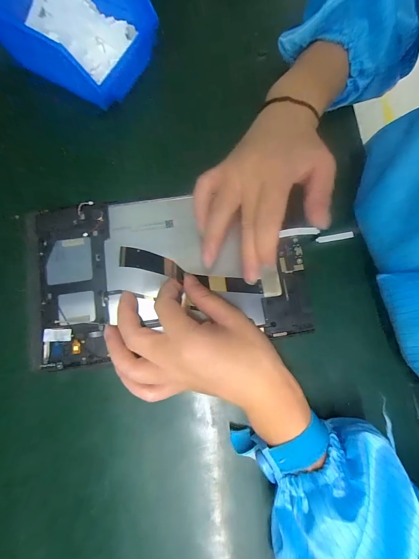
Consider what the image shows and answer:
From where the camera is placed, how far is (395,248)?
0.22 metres

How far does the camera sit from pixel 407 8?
236 millimetres

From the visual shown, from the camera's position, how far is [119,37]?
0.954 ft

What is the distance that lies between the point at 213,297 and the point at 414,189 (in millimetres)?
174

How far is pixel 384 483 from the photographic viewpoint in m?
0.18

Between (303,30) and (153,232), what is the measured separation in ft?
0.74

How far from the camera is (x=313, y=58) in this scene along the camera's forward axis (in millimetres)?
255

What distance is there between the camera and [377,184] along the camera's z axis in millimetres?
242

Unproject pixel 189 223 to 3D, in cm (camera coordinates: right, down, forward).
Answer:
(-2.0, -5.3, 26.4)

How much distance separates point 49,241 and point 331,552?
0.31 m

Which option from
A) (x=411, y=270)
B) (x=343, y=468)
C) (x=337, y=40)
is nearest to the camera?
(x=343, y=468)

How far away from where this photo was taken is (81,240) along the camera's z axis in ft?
0.85

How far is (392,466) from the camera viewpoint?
188mm

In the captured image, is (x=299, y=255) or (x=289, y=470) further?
(x=299, y=255)

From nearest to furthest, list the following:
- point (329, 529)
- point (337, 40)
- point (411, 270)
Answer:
point (329, 529)
point (411, 270)
point (337, 40)

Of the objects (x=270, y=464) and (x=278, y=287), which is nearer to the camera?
(x=270, y=464)

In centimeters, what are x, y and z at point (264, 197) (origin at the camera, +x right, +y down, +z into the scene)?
(4.0, -6.0, 20.1)

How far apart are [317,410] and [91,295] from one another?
0.779ft

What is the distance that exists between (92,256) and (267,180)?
169 millimetres

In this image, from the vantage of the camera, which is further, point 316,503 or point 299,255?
point 299,255

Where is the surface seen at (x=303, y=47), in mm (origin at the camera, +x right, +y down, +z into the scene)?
(88, -217, 257)

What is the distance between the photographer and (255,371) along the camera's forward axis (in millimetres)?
198

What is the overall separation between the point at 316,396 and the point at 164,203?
0.789ft
